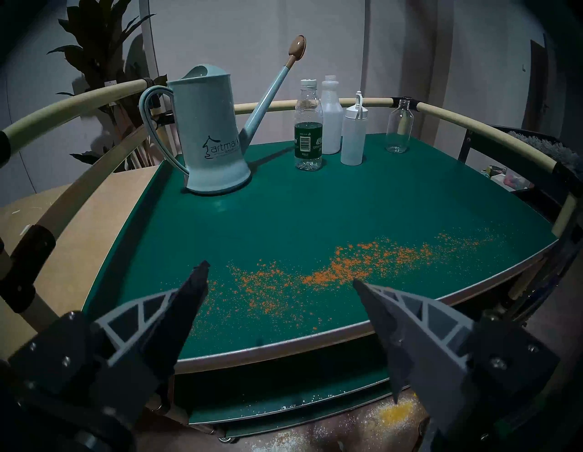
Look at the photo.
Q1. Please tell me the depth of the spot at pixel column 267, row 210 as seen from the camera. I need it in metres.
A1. 0.379

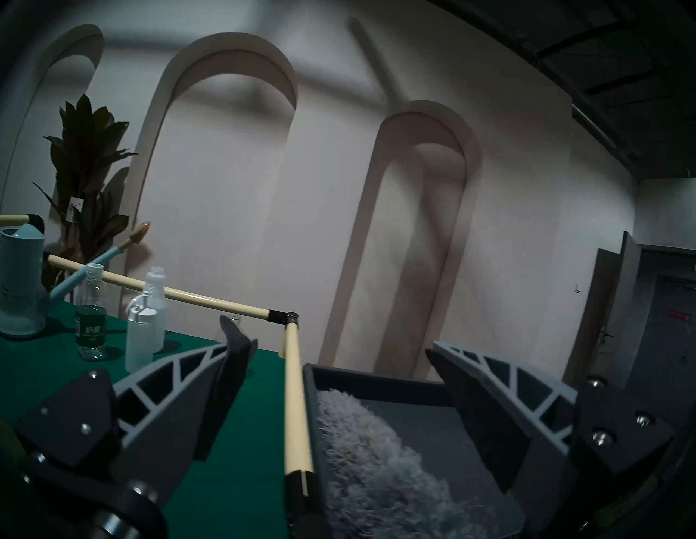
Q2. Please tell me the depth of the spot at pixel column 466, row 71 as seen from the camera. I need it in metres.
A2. 1.664

